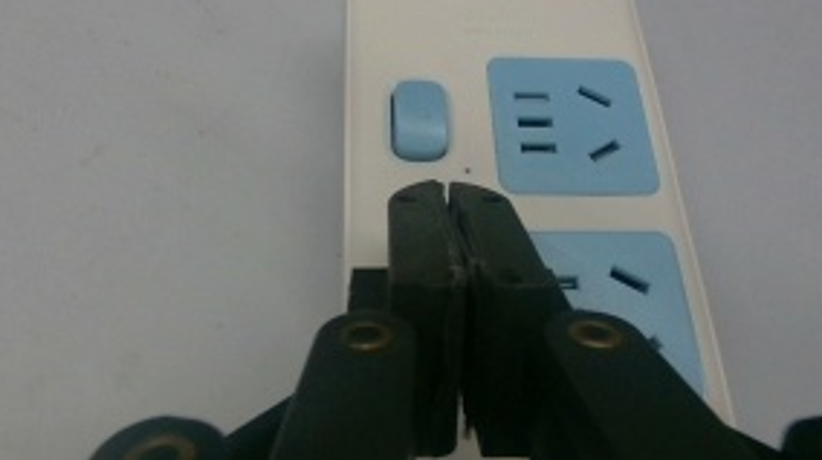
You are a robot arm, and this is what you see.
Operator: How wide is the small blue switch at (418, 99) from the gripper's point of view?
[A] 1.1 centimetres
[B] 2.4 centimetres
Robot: A
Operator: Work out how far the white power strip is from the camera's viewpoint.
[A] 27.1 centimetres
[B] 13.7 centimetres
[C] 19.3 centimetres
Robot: B
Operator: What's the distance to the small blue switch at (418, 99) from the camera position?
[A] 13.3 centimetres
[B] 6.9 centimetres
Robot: A
